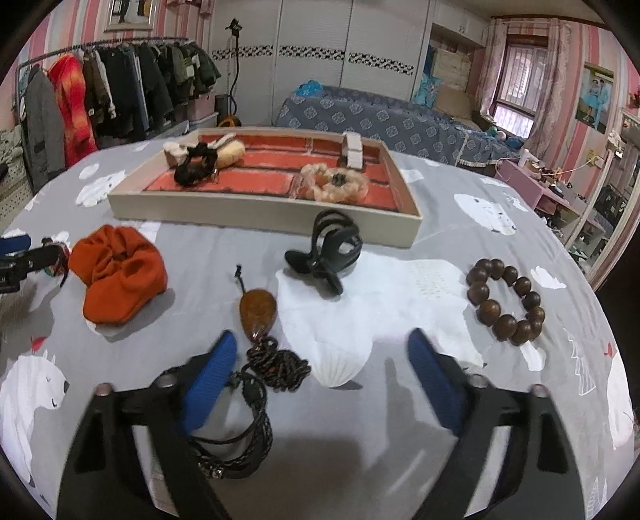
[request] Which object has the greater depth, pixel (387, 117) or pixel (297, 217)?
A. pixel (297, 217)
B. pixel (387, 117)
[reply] B
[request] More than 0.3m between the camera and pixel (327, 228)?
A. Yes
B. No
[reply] B
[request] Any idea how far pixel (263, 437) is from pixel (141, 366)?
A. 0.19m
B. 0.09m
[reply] B
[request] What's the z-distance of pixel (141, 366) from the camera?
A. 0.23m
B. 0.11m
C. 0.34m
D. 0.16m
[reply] B
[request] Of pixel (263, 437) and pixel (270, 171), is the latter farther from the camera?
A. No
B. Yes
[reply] B
